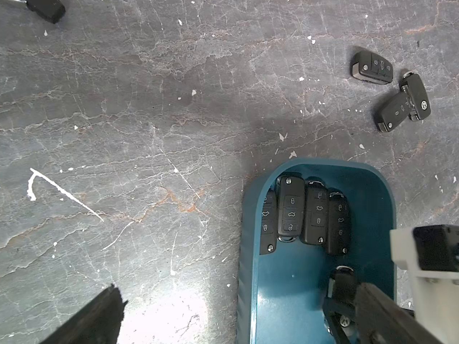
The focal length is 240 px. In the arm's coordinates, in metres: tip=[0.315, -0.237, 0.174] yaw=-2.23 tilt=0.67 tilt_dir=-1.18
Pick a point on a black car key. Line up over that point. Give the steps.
Black car key: at (317, 194)
Where the gripper would land: (180, 235)
Error right in the picture ≈ 0.152 m
Error up in the picture ≈ 0.039 m
Picture right, in the arm's axes = (cos(yaw), sin(yaw)) = (cos(-2.23), sin(-2.23)) = (-0.612, -0.790)
Picture up, in the arm's axes = (-sin(yaw), cos(yaw)) = (0.790, -0.612)
Move = error right · picture right + error up · picture up = 0.152 · (-0.612, -0.790) + 0.039 · (0.790, -0.612) = (-0.062, -0.144) m
Goal = tip + move = (0.315, -0.237) + (-0.062, -0.144) = (0.253, -0.381) m
Length of the move = √((-0.062)² + (-0.144)²) = 0.157 m
Lined up already (within 0.02 m)? 0.157 ≥ 0.02, so no
